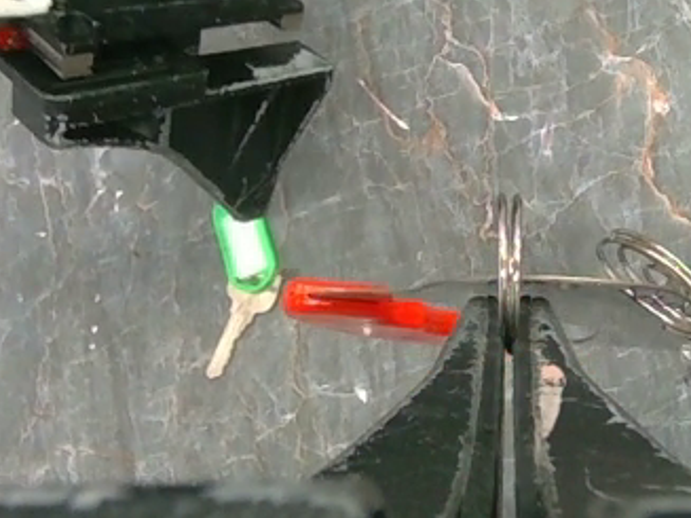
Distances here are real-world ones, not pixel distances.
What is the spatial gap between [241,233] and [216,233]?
0.052 ft

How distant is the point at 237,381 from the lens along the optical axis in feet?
1.287

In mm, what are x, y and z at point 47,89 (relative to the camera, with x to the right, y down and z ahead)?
(-76, -45, 256)

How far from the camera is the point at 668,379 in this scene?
0.315 meters

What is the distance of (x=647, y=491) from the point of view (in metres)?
0.073

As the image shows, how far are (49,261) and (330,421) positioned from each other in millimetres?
159

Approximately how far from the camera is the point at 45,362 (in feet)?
1.433

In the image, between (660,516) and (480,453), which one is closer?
(660,516)

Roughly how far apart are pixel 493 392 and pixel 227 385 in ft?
0.976

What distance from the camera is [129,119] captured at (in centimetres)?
28.2

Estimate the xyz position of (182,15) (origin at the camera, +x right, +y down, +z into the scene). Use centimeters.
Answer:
(-4.6, -7.1, 27.6)

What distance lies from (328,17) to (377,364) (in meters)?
0.152

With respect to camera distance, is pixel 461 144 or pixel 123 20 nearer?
pixel 123 20

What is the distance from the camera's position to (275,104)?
0.328 meters

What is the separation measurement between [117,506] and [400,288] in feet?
1.089

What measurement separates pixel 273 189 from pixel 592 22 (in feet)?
0.464

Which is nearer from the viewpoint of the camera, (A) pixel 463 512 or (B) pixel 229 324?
(A) pixel 463 512

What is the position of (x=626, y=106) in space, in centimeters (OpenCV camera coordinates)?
(10.8, -5.8, 33.7)

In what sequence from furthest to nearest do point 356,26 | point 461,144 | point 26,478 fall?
point 26,478
point 356,26
point 461,144

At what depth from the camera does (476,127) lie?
1.193 ft

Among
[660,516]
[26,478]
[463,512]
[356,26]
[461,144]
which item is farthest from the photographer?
[26,478]

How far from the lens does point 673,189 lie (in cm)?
32.4

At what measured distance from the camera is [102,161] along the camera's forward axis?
1.451ft
